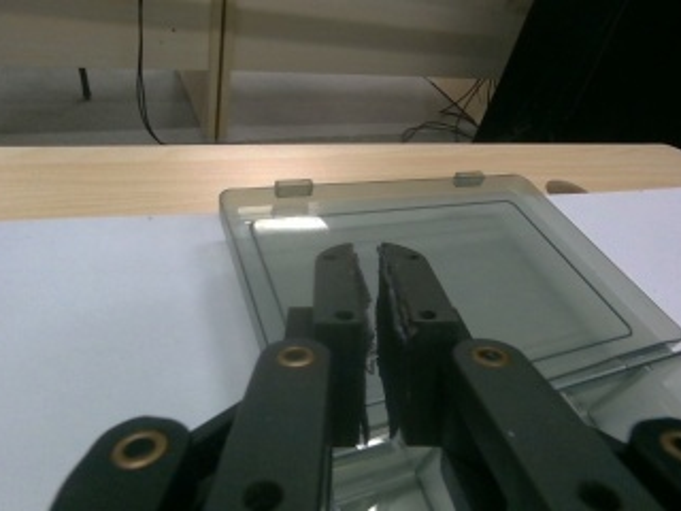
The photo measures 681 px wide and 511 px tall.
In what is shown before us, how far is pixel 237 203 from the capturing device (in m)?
0.271

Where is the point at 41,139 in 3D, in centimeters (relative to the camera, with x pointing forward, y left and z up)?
(132.4, 88.6, 34.4)

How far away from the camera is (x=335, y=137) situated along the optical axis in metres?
1.613

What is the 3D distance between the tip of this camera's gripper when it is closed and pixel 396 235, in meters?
0.174

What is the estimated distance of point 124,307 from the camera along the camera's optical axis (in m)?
0.203

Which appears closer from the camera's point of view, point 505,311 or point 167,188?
point 505,311

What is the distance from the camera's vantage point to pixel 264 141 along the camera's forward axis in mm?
1490

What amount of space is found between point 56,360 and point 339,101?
1.742m

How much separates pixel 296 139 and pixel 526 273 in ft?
4.401

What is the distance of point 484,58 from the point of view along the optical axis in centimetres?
173.0

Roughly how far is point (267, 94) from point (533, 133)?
0.928 metres

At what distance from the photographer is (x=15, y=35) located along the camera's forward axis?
41.29 inches

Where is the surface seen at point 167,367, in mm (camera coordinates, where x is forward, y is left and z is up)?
(188, 72, -46)

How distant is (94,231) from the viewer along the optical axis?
23.0 cm

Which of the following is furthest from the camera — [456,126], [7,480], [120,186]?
[456,126]

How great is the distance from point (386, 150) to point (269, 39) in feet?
3.644

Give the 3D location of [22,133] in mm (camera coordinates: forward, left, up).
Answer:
(1326, 947, 364)

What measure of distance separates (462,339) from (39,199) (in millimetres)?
279

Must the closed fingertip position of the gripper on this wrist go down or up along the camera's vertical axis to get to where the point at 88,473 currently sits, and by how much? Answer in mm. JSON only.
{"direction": "down", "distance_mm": 18}

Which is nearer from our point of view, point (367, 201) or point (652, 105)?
point (367, 201)

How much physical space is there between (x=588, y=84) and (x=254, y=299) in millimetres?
1375

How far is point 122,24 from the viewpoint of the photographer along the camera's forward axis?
44.36 inches

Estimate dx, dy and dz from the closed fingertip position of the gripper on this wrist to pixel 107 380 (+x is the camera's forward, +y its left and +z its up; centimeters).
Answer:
(6.4, 9.7, -4.2)

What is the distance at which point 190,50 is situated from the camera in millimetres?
1249

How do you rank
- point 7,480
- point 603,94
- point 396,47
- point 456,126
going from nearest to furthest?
point 7,480 < point 603,94 < point 396,47 < point 456,126

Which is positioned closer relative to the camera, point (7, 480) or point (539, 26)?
point (7, 480)

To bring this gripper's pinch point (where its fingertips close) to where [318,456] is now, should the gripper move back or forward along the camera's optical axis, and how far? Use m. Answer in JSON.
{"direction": "back", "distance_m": 0.060}
